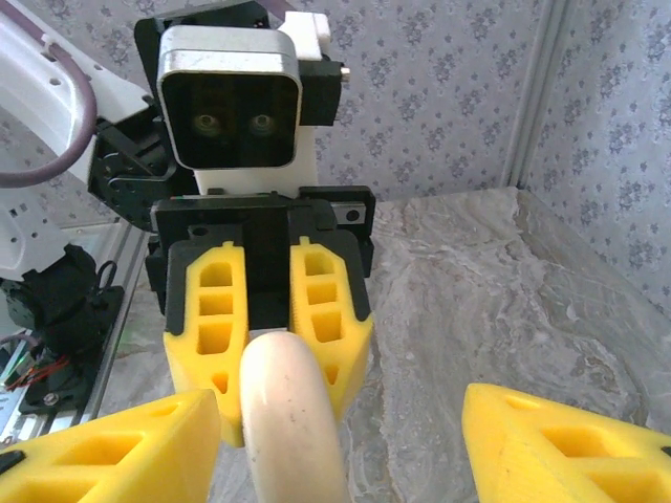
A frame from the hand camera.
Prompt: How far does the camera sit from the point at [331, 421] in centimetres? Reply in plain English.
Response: It's 10.2 centimetres away.

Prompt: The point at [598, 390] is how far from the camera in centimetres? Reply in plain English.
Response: 45.4 centimetres.

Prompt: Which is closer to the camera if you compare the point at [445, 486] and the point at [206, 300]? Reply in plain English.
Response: Should be the point at [206, 300].

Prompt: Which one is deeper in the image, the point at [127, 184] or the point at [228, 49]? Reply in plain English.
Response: The point at [127, 184] is the farther one.

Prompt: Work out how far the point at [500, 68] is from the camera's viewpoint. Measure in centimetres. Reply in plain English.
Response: It's roughly 71.1 centimetres from the lens.

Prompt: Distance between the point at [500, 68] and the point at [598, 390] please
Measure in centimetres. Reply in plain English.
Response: roughly 54.0 centimetres

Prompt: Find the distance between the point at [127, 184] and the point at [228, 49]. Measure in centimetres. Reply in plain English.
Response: Close to 15.4 centimetres.

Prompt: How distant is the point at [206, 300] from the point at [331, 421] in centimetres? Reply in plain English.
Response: Just about 6.1 centimetres.

